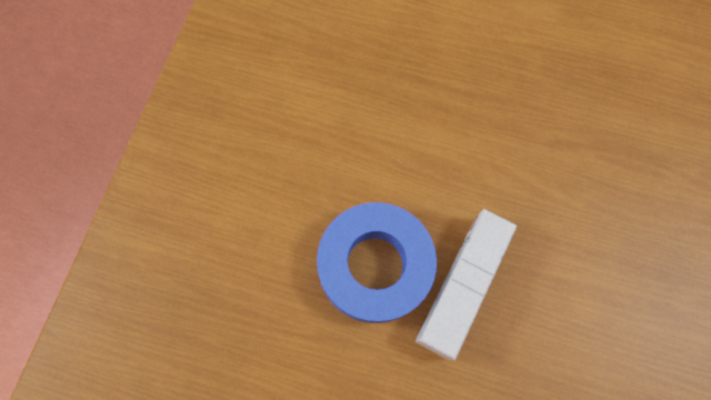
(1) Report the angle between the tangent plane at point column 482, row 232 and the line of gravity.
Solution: about 90°
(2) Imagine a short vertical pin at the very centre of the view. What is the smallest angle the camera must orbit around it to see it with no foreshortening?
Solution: about 73°
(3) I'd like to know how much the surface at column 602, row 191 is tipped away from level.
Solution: about 0°
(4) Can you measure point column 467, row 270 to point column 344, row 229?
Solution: about 6.9 centimeters
